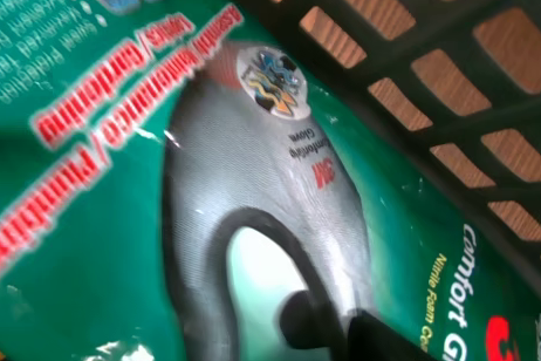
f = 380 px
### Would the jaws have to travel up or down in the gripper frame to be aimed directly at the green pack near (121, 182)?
Go up.

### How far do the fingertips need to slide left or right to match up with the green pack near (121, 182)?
Looks like 0.022m left.

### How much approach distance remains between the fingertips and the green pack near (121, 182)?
Around 0.010m to go.

